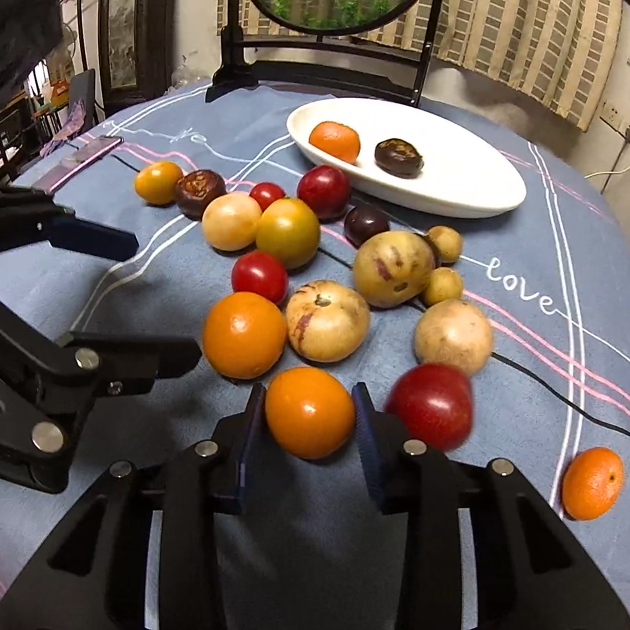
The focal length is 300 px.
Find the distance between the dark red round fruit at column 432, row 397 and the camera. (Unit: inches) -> 4
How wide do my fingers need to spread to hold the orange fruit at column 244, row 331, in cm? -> 4
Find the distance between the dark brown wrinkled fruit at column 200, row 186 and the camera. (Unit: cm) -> 20
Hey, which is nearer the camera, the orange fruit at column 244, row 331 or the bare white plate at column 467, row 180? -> orange fruit
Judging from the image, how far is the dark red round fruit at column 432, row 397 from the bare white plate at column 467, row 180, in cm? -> 27
